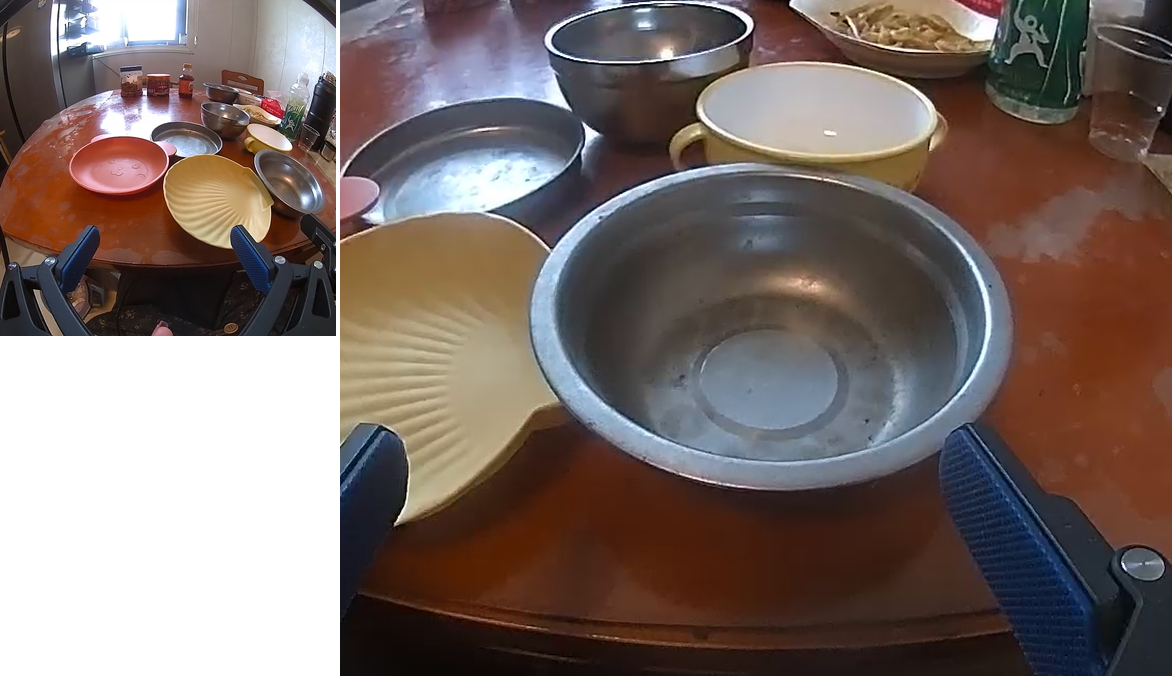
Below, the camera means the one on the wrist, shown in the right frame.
Can you tell how far point <496, 528> is from the camera? In metres, please. Tell me briefly.
Answer: 0.18 m from the camera.
Where along the depth axis is point <390, 200>, counting from the camera? In metres, please. Tell me briefly.
Answer: Maybe 0.30 m.
Quick one: point <569, 377> or point <351, 32>, which is farther out from the camera? Tell me briefly.
Answer: The farther one is point <351, 32>.
What's the depth to point <374, 335>? In metres, please. Tell me briefly.
Answer: Close to 0.22 m.
how far away is point <374, 335> from point <977, 324>
In metres, please. Tell me briefly.
Answer: 0.22 m
Depth to point <977, 324>, please. In metres, please. Tell me briefly.
Answer: Close to 0.19 m.
Guess how far point <912, 487> is from the lens. In metres, please. Tell me briefly.
Answer: That's 0.19 m.
distance point <496, 528> and point <912, 487>
In metres, please. Tell me briefly.
Answer: My estimate is 0.13 m.
